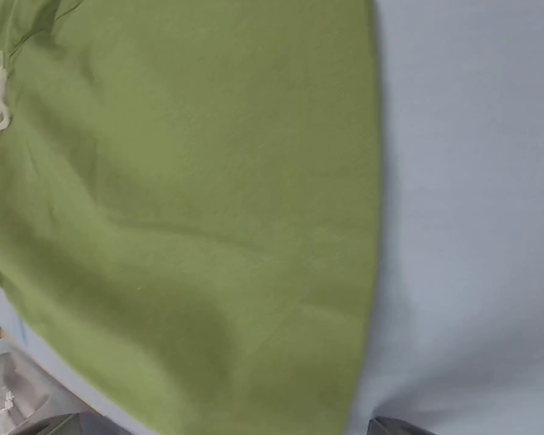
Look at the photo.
Query: Guess how far point x=174, y=253 is from the lens. [metres] A rough figure will do.
Result: 0.12 m
Query: Where along the depth axis is point x=409, y=327, counting from the camera? [metres] A rough figure will do.
Result: 0.08 m
Query: From where the camera sits, does point x=182, y=320 lie nearer than point x=27, y=20?
Result: Yes
